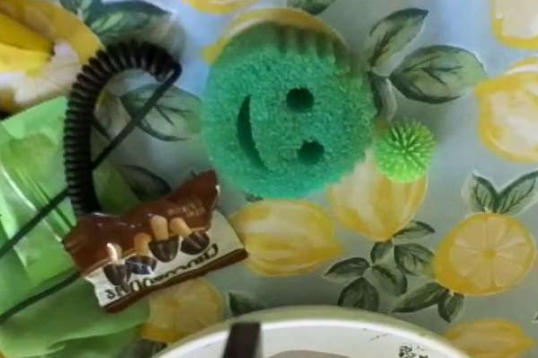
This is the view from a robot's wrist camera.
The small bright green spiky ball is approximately 4 cm in width.
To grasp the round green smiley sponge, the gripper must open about 10 cm.
